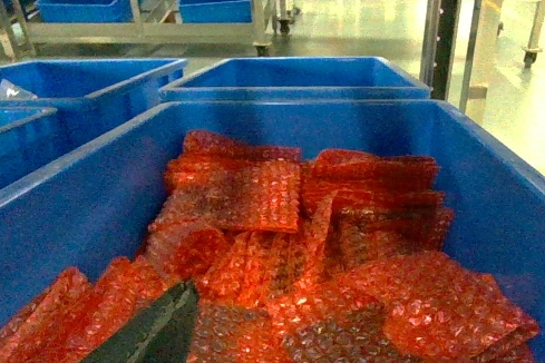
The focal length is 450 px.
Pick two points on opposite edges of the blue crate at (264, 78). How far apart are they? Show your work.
Physical span ≈ 34.8 cm
Opposite edges: (180, 79), (412, 77)
Span in pixels = √((412 − 180)² + (79 − 77)²) = 232 px
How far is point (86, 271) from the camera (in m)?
0.343
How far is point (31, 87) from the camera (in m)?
0.940
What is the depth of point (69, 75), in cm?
97.0
